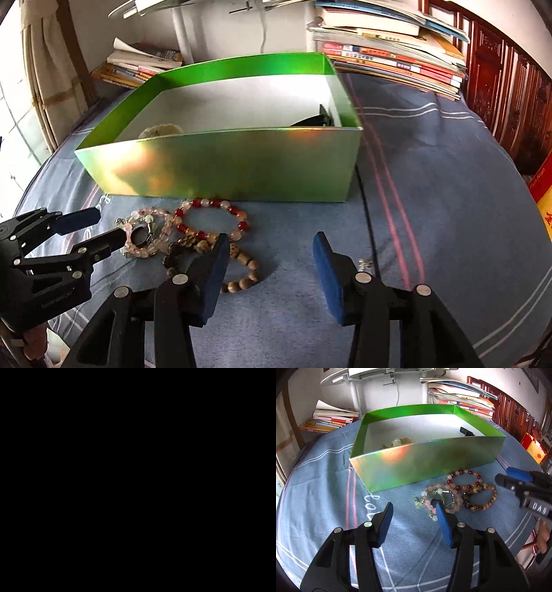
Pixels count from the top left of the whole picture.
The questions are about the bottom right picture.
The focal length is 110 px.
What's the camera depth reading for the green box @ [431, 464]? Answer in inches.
around 6 inches
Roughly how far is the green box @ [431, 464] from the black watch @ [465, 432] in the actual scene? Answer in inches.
around 8 inches
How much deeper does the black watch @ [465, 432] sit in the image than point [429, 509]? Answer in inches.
around 5 inches
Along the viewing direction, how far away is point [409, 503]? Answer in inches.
around 6 inches
